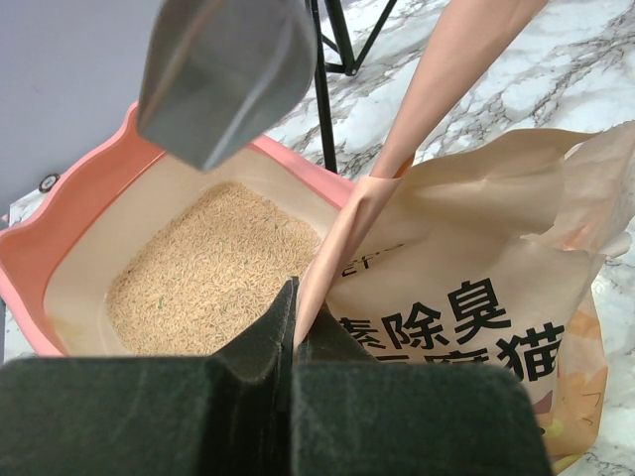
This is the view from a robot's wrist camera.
- depth at the surface at 114,248: 18.2in
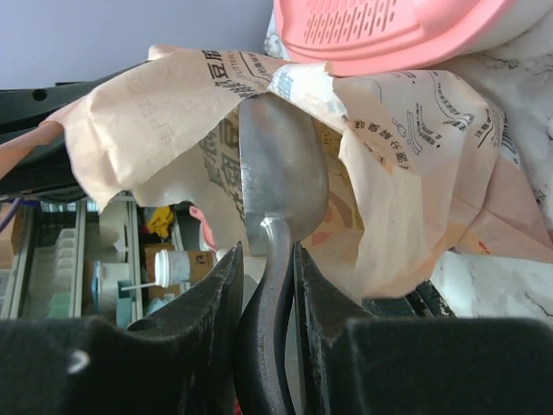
- depth at the surface at 15,227: 86.4in
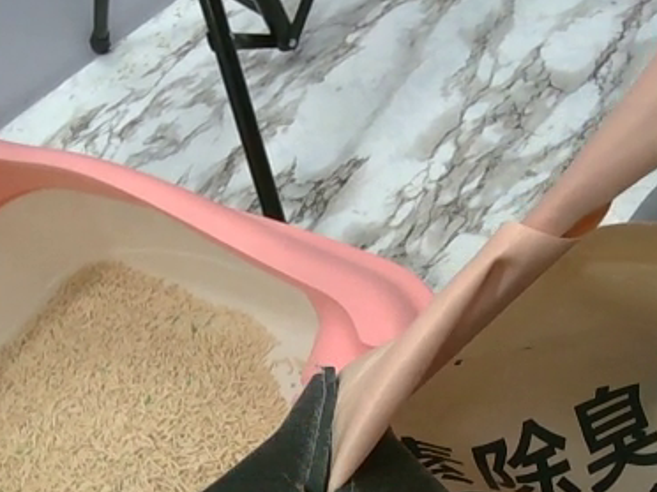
- depth at the surface at 511,34: 20.7in
